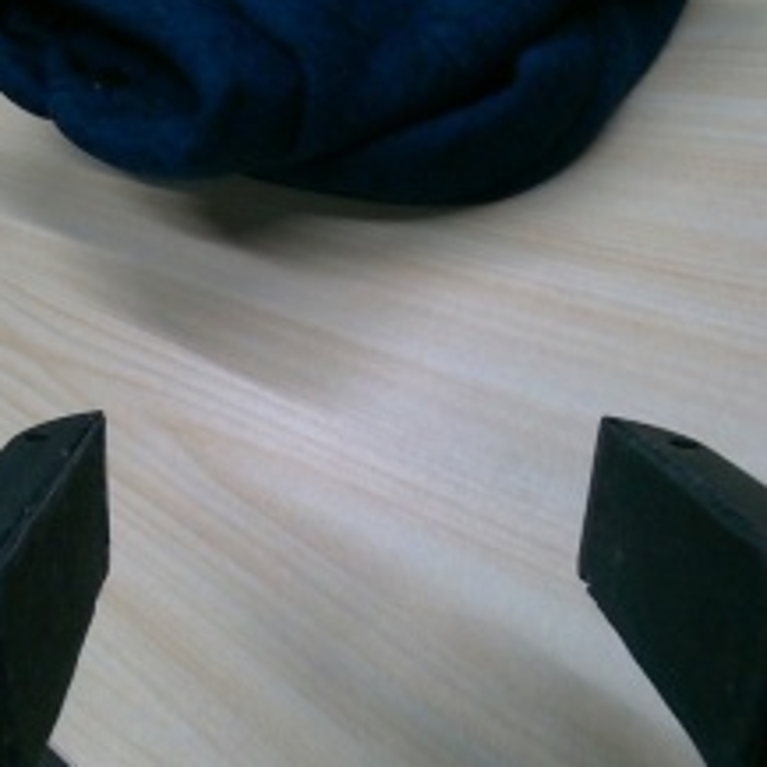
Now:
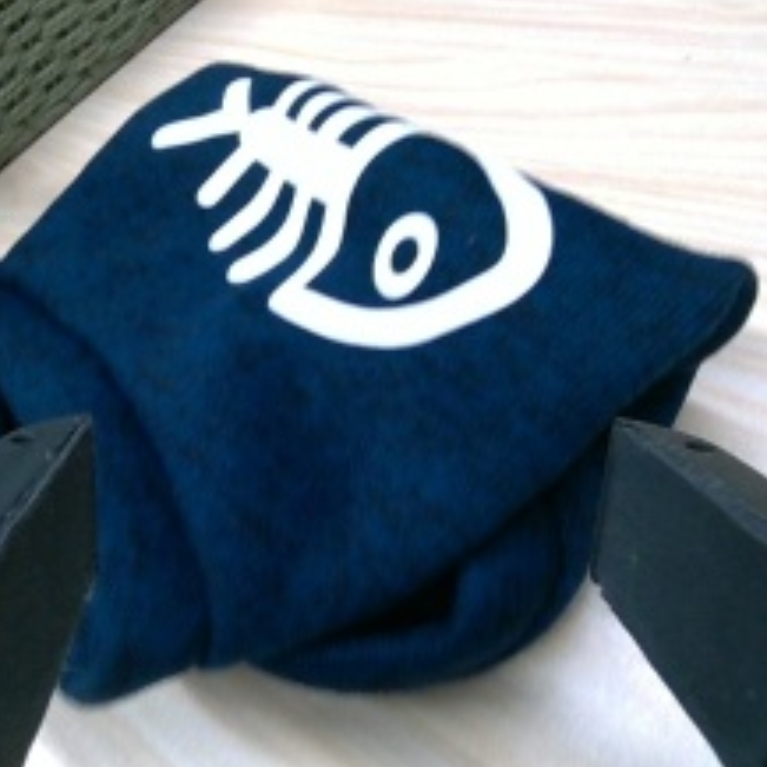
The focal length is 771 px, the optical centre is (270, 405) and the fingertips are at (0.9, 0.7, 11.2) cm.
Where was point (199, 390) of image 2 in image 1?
out of view
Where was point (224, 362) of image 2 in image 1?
out of view
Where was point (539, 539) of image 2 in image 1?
[584, 36]
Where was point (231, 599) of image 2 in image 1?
[322, 62]
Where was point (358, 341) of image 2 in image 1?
out of view
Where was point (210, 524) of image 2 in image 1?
[298, 17]
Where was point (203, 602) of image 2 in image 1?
[296, 66]
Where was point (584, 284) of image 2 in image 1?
out of view
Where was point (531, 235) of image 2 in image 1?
out of view
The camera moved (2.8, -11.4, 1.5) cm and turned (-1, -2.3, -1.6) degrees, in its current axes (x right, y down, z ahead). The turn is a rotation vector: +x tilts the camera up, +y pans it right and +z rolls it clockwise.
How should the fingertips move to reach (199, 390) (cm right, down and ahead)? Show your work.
Same point in image 1: out of view, so can't triangulate
Depth by eye ≈ 17.6 cm
Right of the camera = (x - centre x) × depth / focal length = (199 - 270) × 17.6 / 771 = -1.6 cm
Down from the camera = (y - centre y) × depth / focal length = (390 - 405) × 17.6 / 771 = -0.3 cm
From the fingertips = (right, down, depth) - fingertips = (-1.6, -0.3, 17.6) - (0.9, 0.7, 11.2) = (-2.5, -1.0, 6.4) cm
If I closed now, would that point be between the fingertips? no
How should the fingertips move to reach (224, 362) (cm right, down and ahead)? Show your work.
Same point in image 1: out of view, so can't triangulate
Depth by eye ≈ 18.1 cm
Right of the camera = (x - centre x) × depth / focal length = (224 - 270) × 18.1 / 771 = -1.1 cm
Down from the camera = (y - centre y) × depth / focal length = (362 - 405) × 18.1 / 771 = -1.0 cm
From the fingertips = (right, down, depth) - fingertips = (-1.1, -1.0, 18.1) - (0.9, 0.7, 11.2) = (-2.0, -1.7, 6.9) cm
If I closed now, would that point be between the fingertips? no
